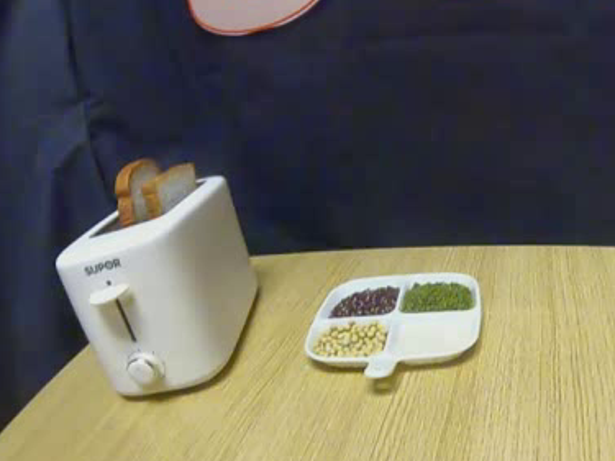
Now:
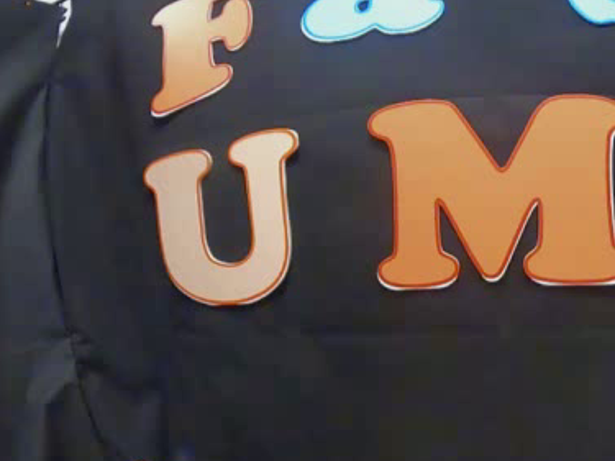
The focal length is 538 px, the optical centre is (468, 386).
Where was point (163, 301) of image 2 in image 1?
[186, 53]
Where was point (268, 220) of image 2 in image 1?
out of view
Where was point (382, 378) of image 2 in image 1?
[437, 87]
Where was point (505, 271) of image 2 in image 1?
out of view
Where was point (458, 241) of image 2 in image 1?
out of view
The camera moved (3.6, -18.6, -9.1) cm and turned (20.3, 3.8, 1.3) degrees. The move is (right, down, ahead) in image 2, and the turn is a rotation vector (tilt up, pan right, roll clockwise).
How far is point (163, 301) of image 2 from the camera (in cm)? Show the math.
In image 1: (186, 53)
Lens distortion: too large to triangulate
Estimated depth ≈ 77.2 cm
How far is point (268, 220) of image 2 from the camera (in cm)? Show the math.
In image 1: out of view, so can't triangulate
Estimated depth ≈ 69.9 cm
